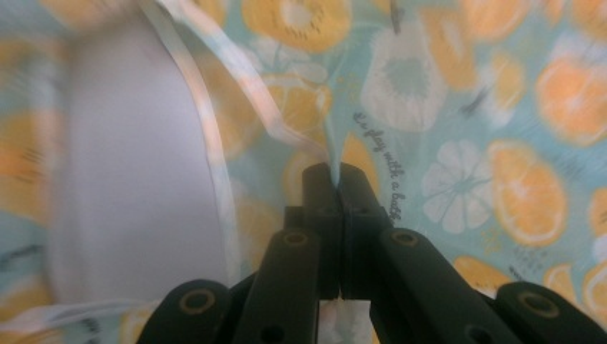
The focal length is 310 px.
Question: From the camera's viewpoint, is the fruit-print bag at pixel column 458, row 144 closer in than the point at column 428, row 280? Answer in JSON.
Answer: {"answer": false}

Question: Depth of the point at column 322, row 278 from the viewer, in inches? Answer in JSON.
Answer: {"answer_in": 3.1}

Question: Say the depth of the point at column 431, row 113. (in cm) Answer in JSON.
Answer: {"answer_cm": 15.5}

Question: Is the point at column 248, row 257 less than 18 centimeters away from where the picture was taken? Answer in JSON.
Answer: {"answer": true}

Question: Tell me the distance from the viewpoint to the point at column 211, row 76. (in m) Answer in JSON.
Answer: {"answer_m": 0.142}

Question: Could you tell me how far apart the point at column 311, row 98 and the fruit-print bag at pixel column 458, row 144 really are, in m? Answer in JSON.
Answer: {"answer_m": 0.078}

